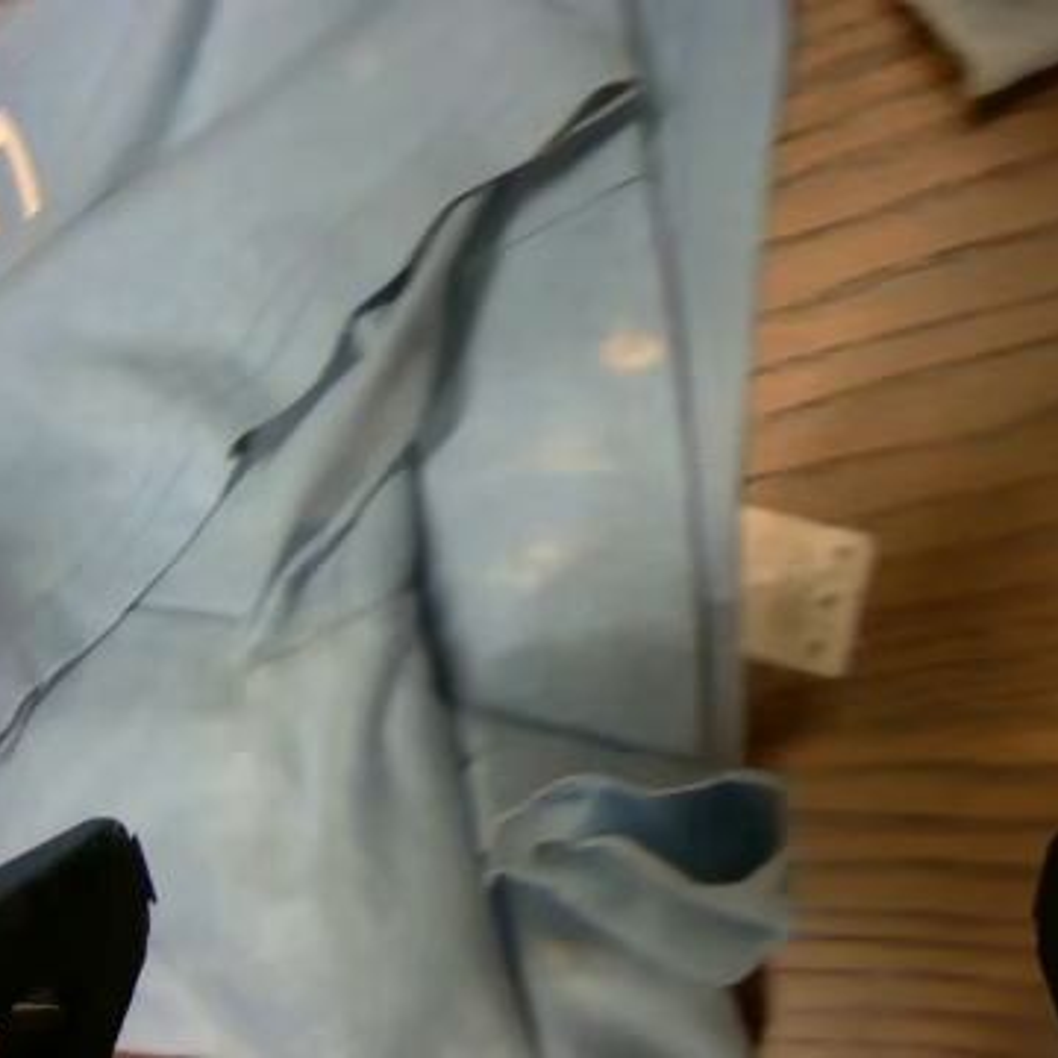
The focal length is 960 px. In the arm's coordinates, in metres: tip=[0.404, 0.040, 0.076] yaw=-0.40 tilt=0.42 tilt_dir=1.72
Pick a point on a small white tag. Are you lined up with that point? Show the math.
Small white tag: at (806, 556)
Spot straight below the gripper: (688, 696)
Error right in the image ≈ 0.020 m
Error up in the image ≈ 0.024 m
Image right, in the arm's axes = (cos(yaw), sin(yaw)) = (cos(-0.40), sin(-0.40)) = (0.921, -0.389)
Image up, in the arm's axes = (-sin(yaw), cos(yaw)) = (0.389, 0.921)
Move = error right · image right + error up · image up = 0.020 · (0.921, -0.389) + 0.024 · (0.389, 0.921) = (0.028, 0.014) m
New position = tip + move = (0.404, 0.040) + (0.028, 0.014) = (0.432, 0.054) m
Length of the move = √(0.028² + 0.014²) = 0.031 m
Lined up (within 0.02 m)? 0.031 ≥ 0.02, so no
